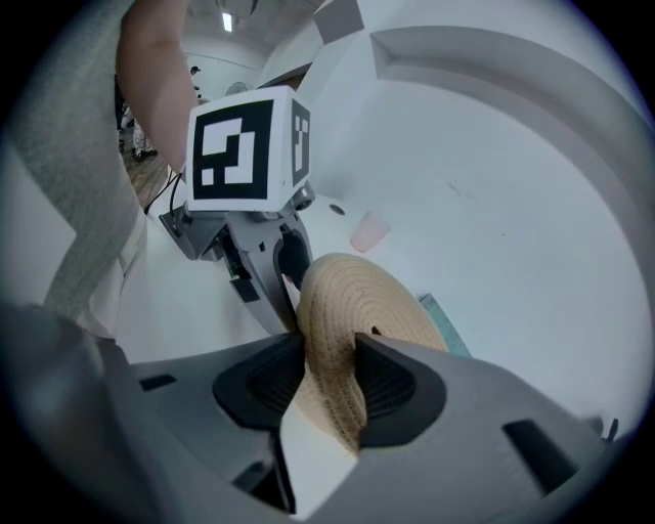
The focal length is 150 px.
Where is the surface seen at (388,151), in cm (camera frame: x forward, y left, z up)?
(47.6, -21.6, 38.4)

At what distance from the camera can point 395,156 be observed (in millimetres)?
457

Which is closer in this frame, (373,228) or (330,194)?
(373,228)

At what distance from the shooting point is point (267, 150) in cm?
6.2

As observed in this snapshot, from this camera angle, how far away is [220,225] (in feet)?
0.261

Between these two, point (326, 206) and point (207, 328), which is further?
point (326, 206)

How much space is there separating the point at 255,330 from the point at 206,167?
0.591ft

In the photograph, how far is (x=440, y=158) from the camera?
13.64 inches

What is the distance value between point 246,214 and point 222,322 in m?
0.146

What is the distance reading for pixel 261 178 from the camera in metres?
0.067

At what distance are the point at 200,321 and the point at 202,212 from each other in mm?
145

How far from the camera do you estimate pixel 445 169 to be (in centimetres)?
34.1

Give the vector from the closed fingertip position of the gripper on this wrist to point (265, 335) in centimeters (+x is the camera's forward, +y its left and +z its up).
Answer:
(6.8, 7.3, -4.5)

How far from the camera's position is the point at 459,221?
0.333 m

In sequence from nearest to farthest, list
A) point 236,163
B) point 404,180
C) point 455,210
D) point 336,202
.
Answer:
1. point 236,163
2. point 455,210
3. point 404,180
4. point 336,202

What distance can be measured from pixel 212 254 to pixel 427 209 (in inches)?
19.85

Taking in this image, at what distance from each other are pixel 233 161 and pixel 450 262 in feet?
1.584

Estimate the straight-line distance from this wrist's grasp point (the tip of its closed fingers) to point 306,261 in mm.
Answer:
95

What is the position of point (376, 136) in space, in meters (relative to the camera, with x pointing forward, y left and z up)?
(0.505, -0.187, 0.480)

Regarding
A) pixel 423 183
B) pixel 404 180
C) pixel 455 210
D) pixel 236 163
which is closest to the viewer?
pixel 236 163

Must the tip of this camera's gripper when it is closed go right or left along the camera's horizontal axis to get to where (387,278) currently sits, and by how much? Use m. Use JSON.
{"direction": "right", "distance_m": 0.071}

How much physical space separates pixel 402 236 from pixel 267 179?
18.87 inches

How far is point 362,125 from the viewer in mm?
546

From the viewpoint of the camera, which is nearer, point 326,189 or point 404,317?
point 404,317

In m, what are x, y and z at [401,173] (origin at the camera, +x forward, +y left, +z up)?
(0.448, -0.242, 0.280)

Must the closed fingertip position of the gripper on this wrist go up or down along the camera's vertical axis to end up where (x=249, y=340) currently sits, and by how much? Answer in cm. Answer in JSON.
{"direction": "down", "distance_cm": 4.7}

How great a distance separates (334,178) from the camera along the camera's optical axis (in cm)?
70.0
